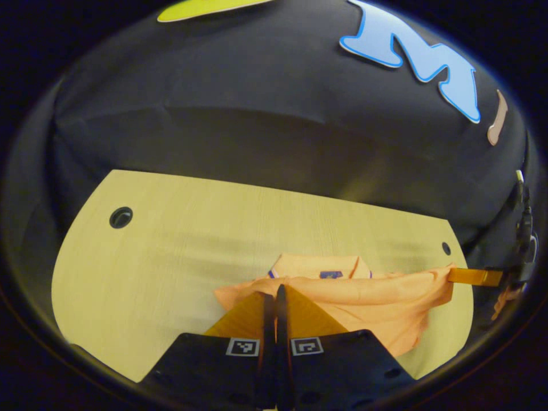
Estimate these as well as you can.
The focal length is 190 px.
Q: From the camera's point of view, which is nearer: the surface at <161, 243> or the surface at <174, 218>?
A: It's the surface at <161, 243>.
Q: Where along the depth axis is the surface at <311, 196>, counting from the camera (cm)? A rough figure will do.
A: Estimated at 47 cm.
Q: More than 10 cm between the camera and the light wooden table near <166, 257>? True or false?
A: true
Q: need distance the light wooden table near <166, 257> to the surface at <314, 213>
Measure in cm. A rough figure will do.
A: roughly 34 cm
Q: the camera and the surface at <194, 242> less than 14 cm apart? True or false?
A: false
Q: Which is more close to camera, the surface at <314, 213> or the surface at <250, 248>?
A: I'd say the surface at <250, 248>.
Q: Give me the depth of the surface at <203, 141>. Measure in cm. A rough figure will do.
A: It's 34 cm away.
